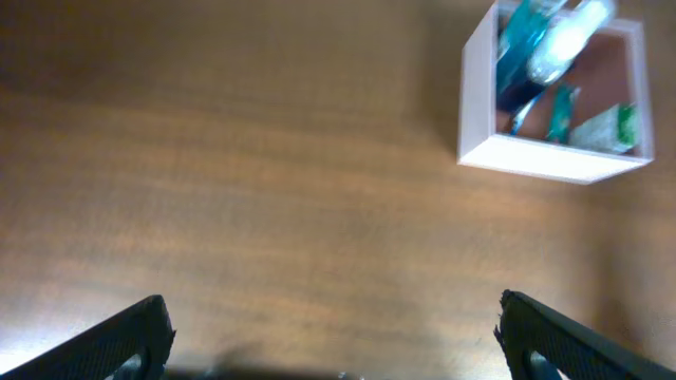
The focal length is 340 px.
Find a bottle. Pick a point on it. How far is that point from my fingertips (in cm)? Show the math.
Where the fingertips would meet: at (335, 312), depth ~ 9.5 cm
Bottle: at (562, 43), depth ~ 37.8 cm
Ahead = object depth - fingertip depth = 37.8 - 9.5 = 28.3 cm
Right of the fingertips ~ 24.9 cm
Down from the fingertips ~ -19.8 cm
Straight-line distance = sqrt(ahead**2 + right**2 + down**2) = sqrt(28.3**2 + 24.9**2 + (-19.8)**2) = 42.6 cm
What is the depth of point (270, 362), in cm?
40.0
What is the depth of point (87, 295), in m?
0.403
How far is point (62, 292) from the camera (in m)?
0.402
